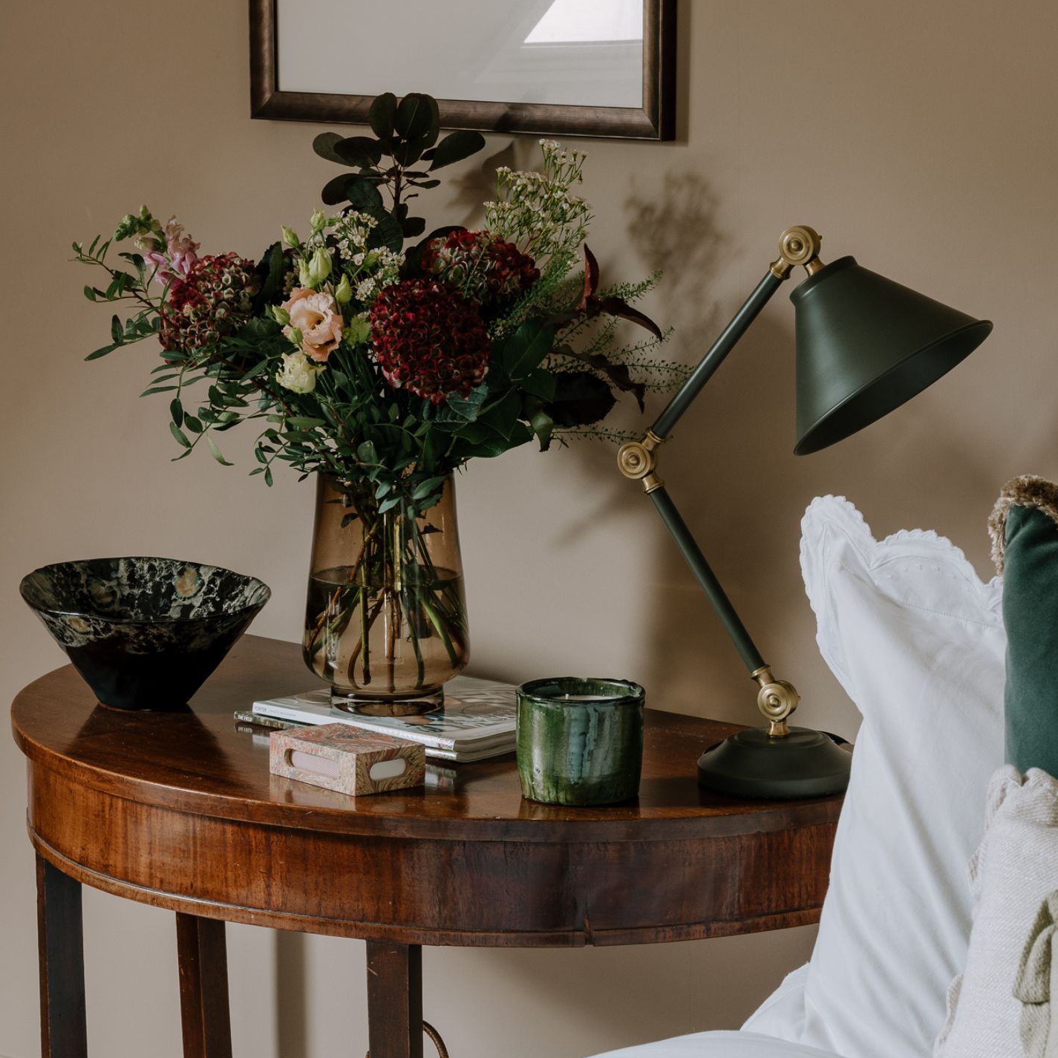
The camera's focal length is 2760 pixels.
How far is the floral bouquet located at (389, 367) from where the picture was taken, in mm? About 2409mm
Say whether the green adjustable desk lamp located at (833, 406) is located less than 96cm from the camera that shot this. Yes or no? No
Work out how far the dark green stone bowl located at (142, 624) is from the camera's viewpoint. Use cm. About 261.5cm
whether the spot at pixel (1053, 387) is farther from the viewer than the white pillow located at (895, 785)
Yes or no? Yes
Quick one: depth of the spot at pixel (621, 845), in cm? About 237.2cm
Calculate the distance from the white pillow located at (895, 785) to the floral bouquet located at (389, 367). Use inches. About 24.3in
